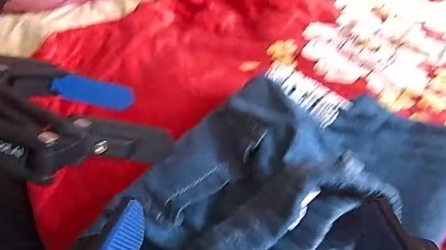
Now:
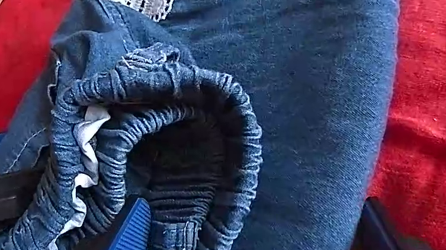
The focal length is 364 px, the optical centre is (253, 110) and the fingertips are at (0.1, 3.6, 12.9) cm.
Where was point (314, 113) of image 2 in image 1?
[413, 220]
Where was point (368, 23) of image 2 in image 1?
out of view
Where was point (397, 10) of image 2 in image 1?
out of view
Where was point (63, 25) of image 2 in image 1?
[244, 92]
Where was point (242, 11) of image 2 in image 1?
[380, 144]
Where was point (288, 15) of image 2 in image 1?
[407, 158]
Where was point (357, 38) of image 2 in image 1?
[444, 187]
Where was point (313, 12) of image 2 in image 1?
[422, 163]
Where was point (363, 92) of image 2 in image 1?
[440, 217]
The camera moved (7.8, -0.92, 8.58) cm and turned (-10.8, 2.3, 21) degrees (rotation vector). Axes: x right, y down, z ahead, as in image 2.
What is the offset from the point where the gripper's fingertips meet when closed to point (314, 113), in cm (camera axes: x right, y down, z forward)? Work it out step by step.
Same point in image 1: (413, 220)
Lens distortion: too large to triangulate
Depth by eye ≈ 11.9 cm
Right of the camera = (x - centre x) × depth / focal length = (314 - 253) × 11.9 / 364 = 2.0 cm
Down from the camera = (y - centre y) × depth / focal length = (113 - 110) × 11.9 / 364 = 0.1 cm
Offset = (right, down, depth) - fingertips = (2.0, 0.1, 11.9) - (0.1, 3.6, 12.9) = (1.9, -3.5, -1.0) cm
Between the fingers? no
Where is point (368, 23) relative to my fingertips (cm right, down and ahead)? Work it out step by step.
Same point in image 1: out of view, so can't triangulate
Depth by eye ≈ 12.6 cm
Right of the camera ≈ 4.2 cm
Down from the camera ≈ -3.2 cm
Offset = (right, down, depth) - fingertips = (4.2, -3.2, 12.6) - (0.1, 3.6, 12.9) = (4.1, -6.8, -0.3) cm
Between the fingers? no
